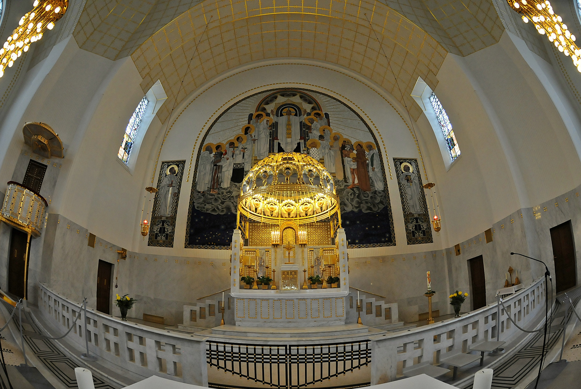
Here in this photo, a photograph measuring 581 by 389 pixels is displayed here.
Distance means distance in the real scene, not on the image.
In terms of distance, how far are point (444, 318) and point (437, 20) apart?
30.9ft

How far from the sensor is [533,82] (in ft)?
32.3

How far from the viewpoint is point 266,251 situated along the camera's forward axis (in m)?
13.5

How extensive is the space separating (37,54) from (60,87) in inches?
42.0

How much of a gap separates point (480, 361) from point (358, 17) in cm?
1160

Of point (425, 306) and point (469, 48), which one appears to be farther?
point (425, 306)

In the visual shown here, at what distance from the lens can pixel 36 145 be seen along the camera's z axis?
32.4 ft

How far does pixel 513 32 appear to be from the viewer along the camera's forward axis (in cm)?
1020

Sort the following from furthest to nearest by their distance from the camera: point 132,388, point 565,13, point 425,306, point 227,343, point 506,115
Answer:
point 425,306 → point 506,115 → point 565,13 → point 227,343 → point 132,388

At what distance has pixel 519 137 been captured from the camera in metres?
10.7

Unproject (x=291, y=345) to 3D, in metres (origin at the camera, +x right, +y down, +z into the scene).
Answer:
(0.02, 2.36, 5.96)

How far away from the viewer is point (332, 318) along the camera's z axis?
11211mm

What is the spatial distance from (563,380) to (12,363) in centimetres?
770

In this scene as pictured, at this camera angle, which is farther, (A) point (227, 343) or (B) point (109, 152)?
(B) point (109, 152)

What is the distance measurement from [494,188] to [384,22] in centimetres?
668

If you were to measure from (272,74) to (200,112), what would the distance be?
138 inches

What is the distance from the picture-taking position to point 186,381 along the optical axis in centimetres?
577

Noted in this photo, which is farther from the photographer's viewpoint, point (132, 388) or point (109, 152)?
point (109, 152)

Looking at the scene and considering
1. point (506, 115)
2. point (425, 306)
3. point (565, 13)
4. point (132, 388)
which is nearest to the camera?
point (132, 388)

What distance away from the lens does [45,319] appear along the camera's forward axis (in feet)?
27.1

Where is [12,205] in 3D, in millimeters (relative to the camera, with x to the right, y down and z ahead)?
(-6182, 236, 8484)

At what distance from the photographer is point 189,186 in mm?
14906

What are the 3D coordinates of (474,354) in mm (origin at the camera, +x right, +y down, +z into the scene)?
(3355, 2912, 6957)
